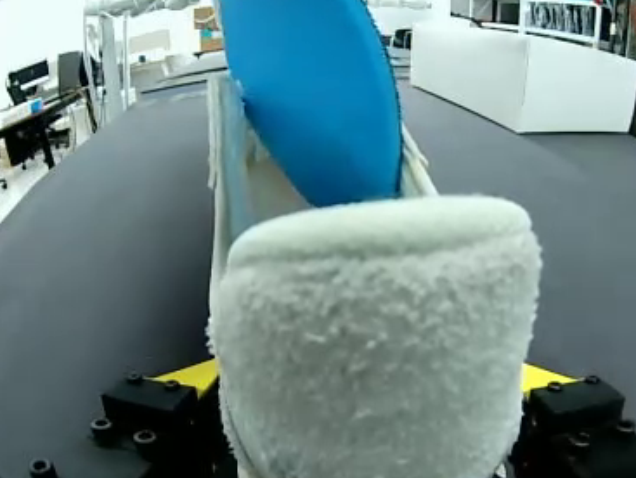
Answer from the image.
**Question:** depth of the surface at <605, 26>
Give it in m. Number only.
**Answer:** 2.016

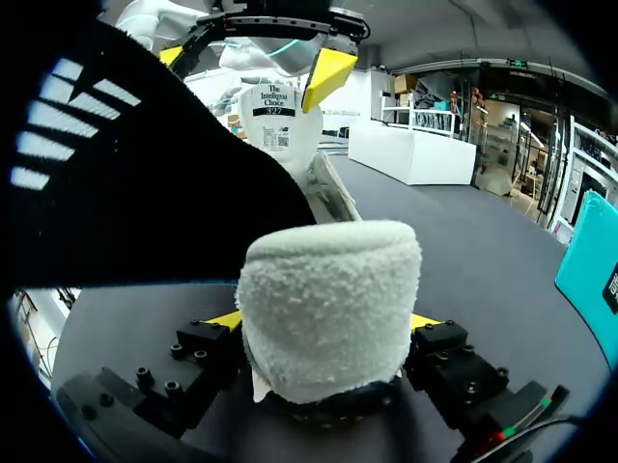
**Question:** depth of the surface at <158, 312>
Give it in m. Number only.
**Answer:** 0.139

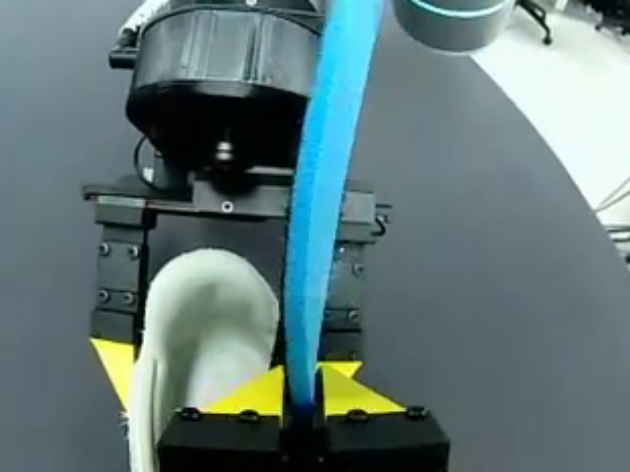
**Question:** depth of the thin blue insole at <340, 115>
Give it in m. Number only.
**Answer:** 0.074

